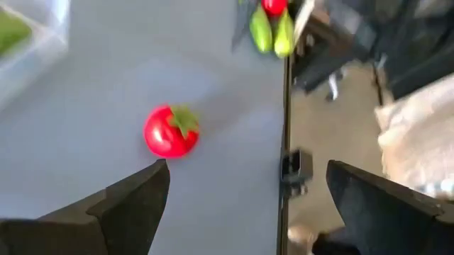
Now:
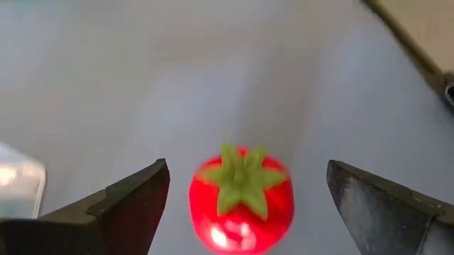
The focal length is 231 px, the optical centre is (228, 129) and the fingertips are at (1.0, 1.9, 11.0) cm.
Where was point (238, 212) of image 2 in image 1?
[174, 129]
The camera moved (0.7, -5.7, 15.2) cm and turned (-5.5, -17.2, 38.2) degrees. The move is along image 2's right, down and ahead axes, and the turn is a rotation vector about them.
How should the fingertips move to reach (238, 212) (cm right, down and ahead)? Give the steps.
In image 1: (174, 129)
Lens distortion: small
Without the rotation = (174, 129) rotated by (5.5, 17.2, -38.2) degrees = (244, 119)
Disparity in y = 119 - 212 = -93 px
Pixels from centre = 119 - 129 = -10 px
Depth = (focal length · move down - pixels from centre · move ahead) / disparity = (231 · (-5.7) - (-10) · 15.2) / (-93) = (-1316.7 - (-152)) / (-93) = -1164.7 / (-93) = 12.5 cm
Right of the camera = (x - centre x) · depth / focal length = (238 - 228) · 12.5 / 231 = 0.5 cm
Down from the camera = (y - centre y) · depth / focal length = (212 - 129) · 12.5 / 231 = 4.5 cm
Offset = (right, down, depth) - fingertips = (0.5, 4.5, 12.5) - (1.0, 1.9, 11.0) = (-0.5, 2.6, 1.5) cm
If I closed now, would that point be between the fingertips? no
